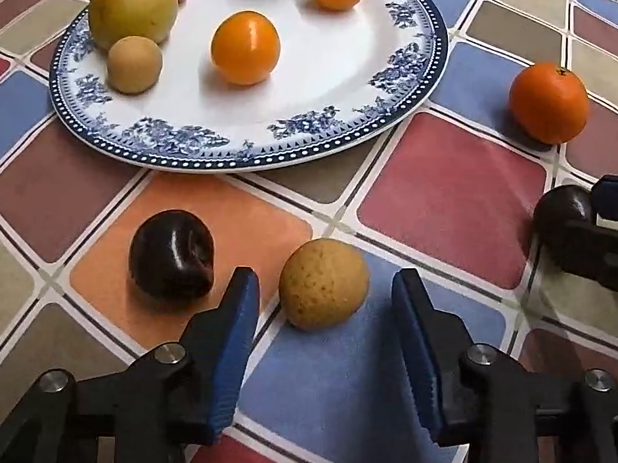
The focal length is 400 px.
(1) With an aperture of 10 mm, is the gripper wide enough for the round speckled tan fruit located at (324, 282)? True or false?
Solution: False
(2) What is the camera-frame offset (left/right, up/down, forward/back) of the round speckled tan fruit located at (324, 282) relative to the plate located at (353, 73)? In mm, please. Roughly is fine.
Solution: 14 mm left, then 79 mm down, then 81 mm back
